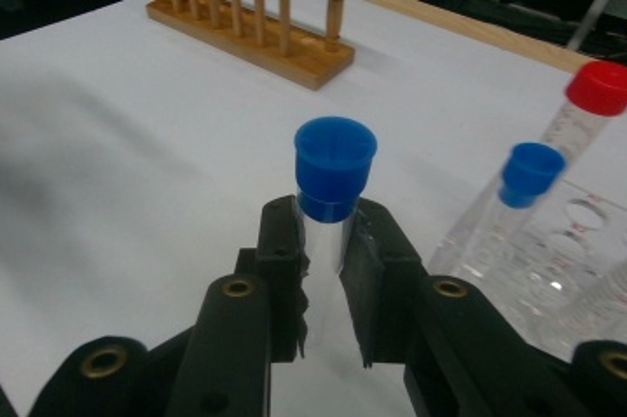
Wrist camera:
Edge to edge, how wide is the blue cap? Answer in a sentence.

The physical width of the blue cap comes out to 1.2 cm.

